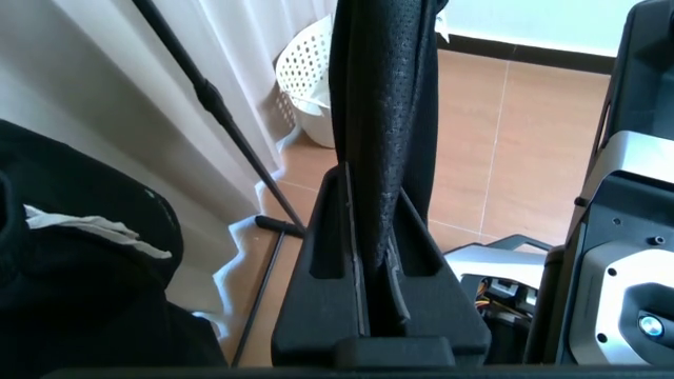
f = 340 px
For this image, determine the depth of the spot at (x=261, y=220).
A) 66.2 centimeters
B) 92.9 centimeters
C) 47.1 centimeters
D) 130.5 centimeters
D
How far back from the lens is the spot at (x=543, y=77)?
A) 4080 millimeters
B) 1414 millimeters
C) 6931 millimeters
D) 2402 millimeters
B
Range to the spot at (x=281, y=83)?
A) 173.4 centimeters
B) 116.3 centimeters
B
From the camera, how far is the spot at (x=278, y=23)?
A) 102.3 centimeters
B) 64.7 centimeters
A
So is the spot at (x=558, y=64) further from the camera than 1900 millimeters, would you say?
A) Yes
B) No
B
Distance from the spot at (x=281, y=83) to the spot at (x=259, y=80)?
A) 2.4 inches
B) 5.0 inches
B
